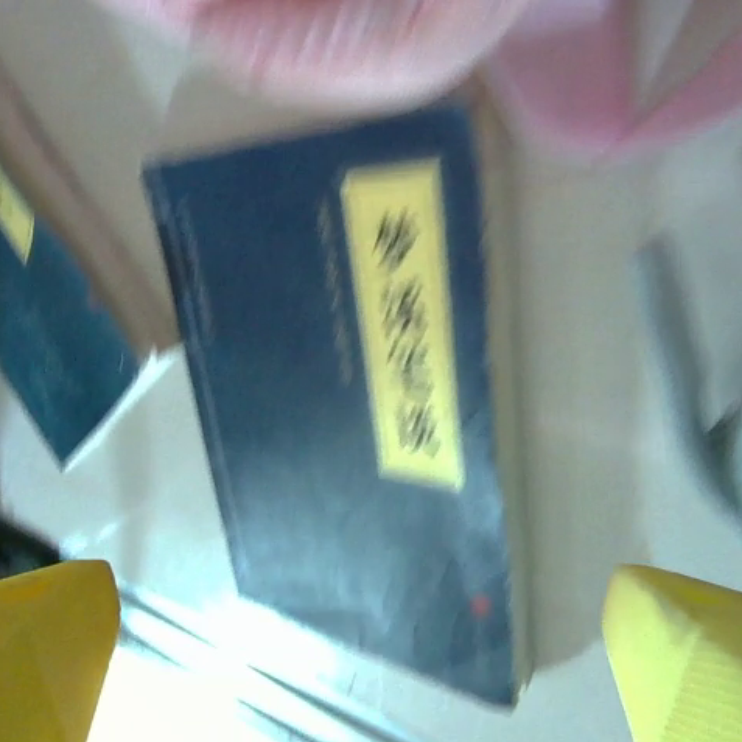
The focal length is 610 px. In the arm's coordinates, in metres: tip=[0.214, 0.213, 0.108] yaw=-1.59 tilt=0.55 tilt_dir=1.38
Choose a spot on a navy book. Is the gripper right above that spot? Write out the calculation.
Navy book: at (343, 389)
Going straight down, the gripper lands at: (542, 387)
Gap right in the image ≈ -0.061 m
Gap up in the image ≈ -0.011 m
Image right, in the arm's axes = (cos(yaw), sin(yaw)) = (cos(-1.59), sin(-1.59)) = (-0.019, -1.000)
Image up, in the arm's axes = (-sin(yaw), cos(yaw)) = (1.000, -0.019)
Move = gap right · image right + gap up · image up = -0.061 · (-0.019, -1.000) + (-0.011) · (1.000, -0.019) = (-0.010, 0.061) m
Target = tip + move = (0.214, 0.213) + (-0.010, 0.061) = (0.204, 0.274) m
Length of the move = √((-0.010)² + 0.061²) = 0.062 m
Lined up (within 0.02 m)? 0.062 ≥ 0.02, so no
